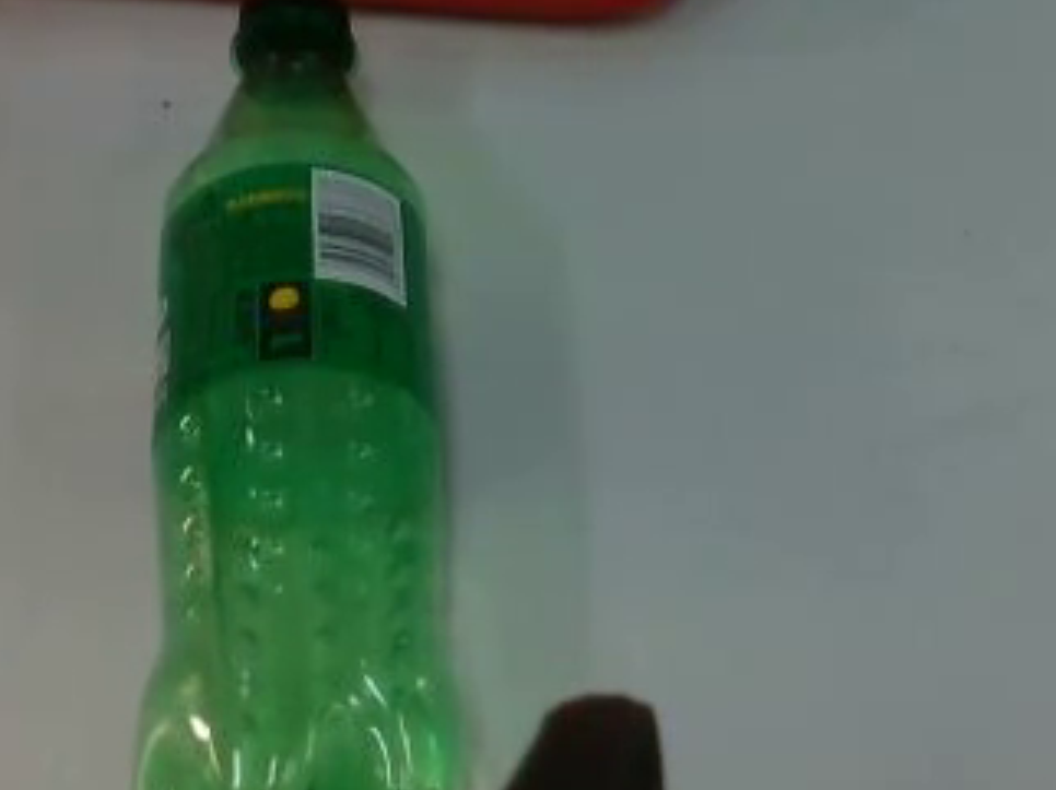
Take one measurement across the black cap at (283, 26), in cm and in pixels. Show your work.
Actual size ≈ 2.8 cm
Opposite edges: (241, 25), (349, 28)
Size in the image = sqrt((349 - 241)^2 + (28 - 25)^2) = 108 px
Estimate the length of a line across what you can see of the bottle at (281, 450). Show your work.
Actual size ≈ 5.9 cm
Opposite edges: (155, 450), (441, 450)
Size in the image = 441 - 155 = 286 px
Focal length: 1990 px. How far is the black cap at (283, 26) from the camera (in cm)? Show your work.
Distance = focal length * actual size / size in the image = 1990 * 2.8 / 108 = 51.6 cm
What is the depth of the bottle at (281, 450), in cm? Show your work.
Distance = focal length * actual size / size in the image = 1990 * 5.9 / 286 = 41.1 cm
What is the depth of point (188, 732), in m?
0.39
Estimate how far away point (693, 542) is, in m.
0.46
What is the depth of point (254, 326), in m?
0.43
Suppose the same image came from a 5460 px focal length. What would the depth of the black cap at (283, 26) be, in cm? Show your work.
Distance = focal length * actual size / size in the image = 5460 * 2.8 / 108 = 141.6 cm
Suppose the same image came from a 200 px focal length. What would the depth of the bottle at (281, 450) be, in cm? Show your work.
Distance = focal length * actual size / size in the image = 200 * 5.9 / 286 = 4.1 cm
